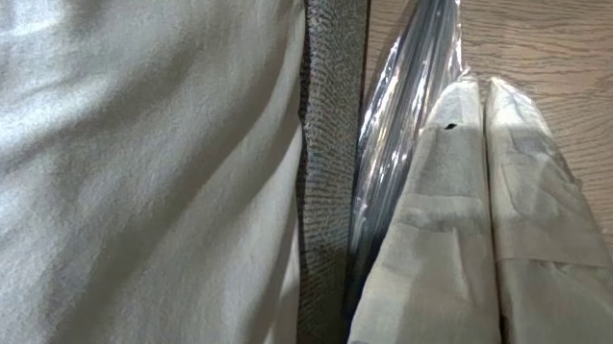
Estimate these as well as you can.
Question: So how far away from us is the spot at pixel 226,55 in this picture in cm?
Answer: About 21.7 cm.

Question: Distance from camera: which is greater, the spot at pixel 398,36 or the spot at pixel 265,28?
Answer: The spot at pixel 398,36.

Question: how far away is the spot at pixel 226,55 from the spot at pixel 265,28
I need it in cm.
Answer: About 3.8 cm.

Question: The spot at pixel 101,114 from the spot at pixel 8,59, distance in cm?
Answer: About 2.5 cm.

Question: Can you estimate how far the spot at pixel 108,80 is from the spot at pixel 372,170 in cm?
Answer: About 48.6 cm.

